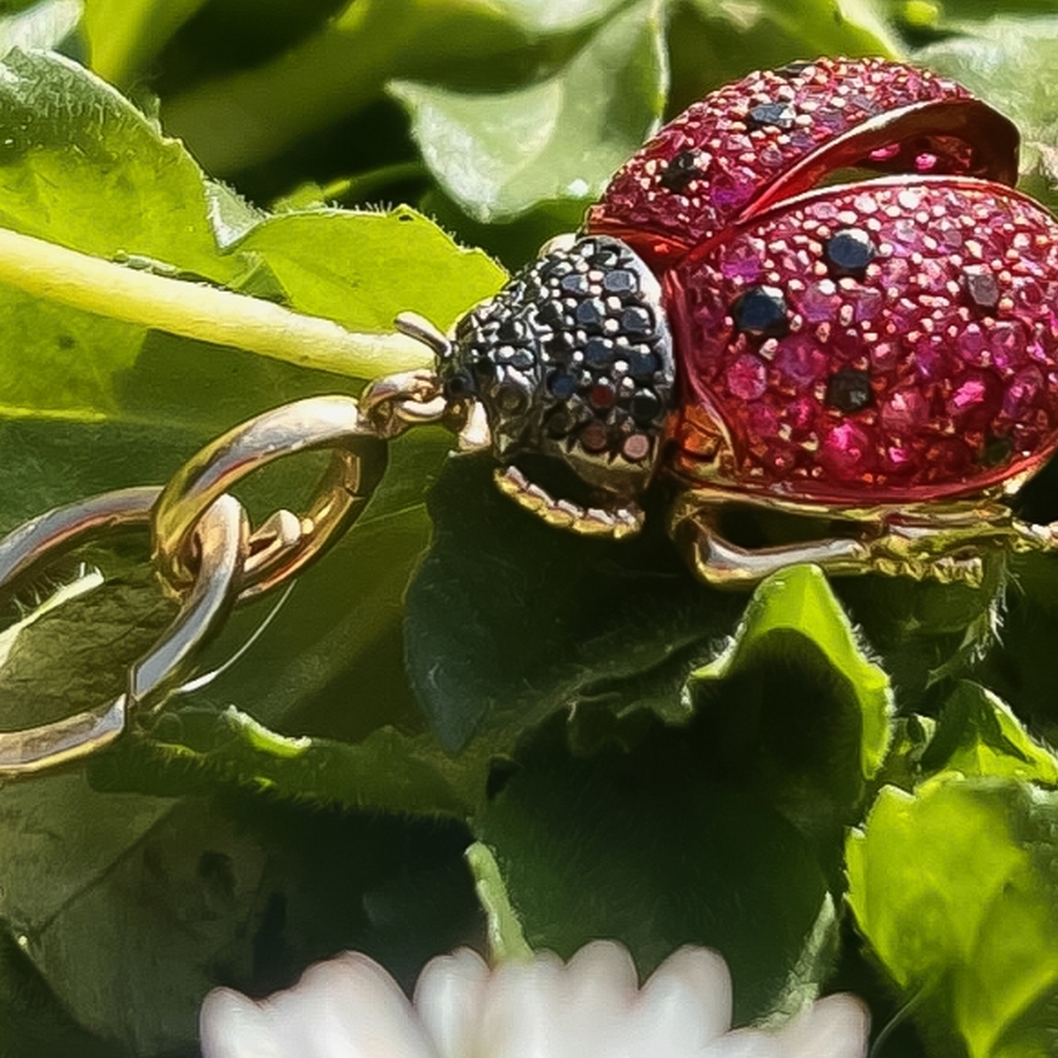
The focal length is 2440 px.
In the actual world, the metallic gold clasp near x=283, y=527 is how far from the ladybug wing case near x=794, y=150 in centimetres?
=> 2 cm.
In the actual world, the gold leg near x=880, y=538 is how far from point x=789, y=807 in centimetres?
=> 1 cm.
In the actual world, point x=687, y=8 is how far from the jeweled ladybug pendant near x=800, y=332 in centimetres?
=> 3 cm.
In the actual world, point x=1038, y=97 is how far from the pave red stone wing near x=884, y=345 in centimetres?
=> 2 cm.
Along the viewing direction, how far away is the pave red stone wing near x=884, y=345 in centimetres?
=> 8 cm.
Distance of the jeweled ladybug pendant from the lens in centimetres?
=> 8 cm.
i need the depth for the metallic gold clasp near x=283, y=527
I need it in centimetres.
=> 8 cm.
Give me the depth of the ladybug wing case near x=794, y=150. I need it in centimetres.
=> 8 cm.
